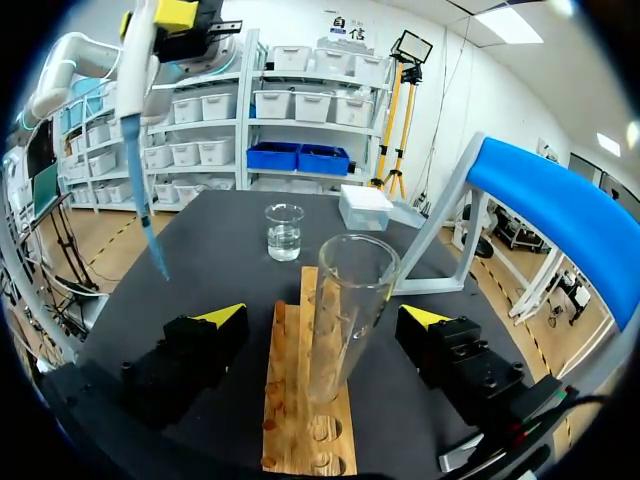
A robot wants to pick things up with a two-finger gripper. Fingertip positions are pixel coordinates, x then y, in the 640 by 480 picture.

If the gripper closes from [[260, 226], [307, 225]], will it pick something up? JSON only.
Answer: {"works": true}

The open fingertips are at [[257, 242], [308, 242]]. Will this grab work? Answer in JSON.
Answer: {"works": false, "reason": "slips"}

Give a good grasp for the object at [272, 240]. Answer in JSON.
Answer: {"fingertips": [[259, 226], [308, 227]]}

